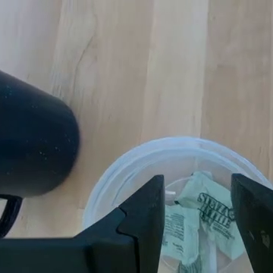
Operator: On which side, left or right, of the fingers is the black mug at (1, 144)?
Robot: Left, judging by the image.
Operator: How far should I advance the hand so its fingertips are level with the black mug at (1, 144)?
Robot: 2.7 cm along the approach axis.
